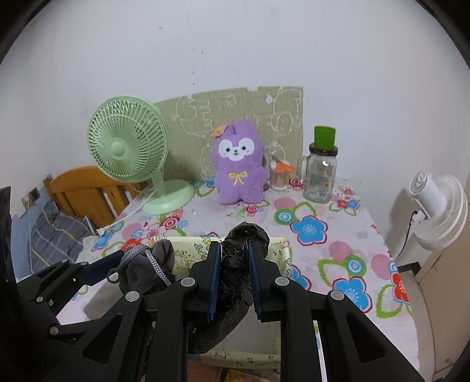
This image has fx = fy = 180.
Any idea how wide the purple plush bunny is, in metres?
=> The purple plush bunny is approximately 0.122 m in width.
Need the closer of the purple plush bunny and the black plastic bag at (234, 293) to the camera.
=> Between the purple plush bunny and the black plastic bag at (234, 293), the lens is nearest to the black plastic bag.
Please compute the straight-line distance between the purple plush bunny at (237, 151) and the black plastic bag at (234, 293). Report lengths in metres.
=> distance from the purple plush bunny at (237, 151) to the black plastic bag at (234, 293) is roughly 0.376 m
